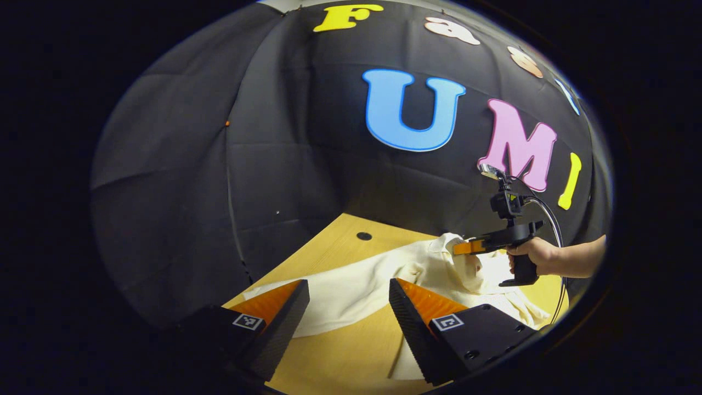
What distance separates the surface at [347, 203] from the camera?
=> Around 0.682m.
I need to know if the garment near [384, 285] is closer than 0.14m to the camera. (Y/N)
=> N
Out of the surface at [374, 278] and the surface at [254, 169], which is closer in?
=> The nearer one is the surface at [374, 278].
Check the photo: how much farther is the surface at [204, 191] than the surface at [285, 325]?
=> 0.356m, approximately.
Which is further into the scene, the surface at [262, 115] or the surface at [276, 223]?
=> The surface at [276, 223] is further.
